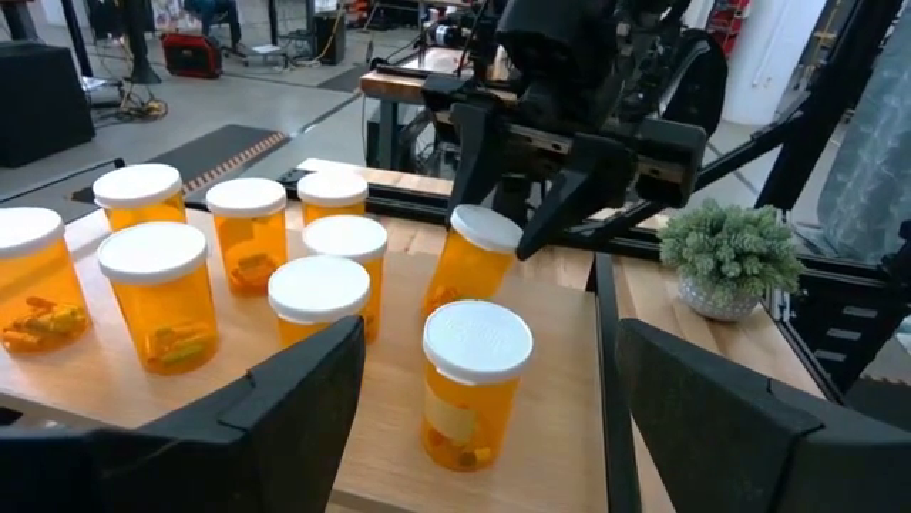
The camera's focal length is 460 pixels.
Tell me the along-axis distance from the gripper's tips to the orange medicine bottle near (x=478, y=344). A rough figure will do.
0.07 meters
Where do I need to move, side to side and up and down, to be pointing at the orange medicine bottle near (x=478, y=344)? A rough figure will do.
0.00 meters to the left, 0.04 meters down
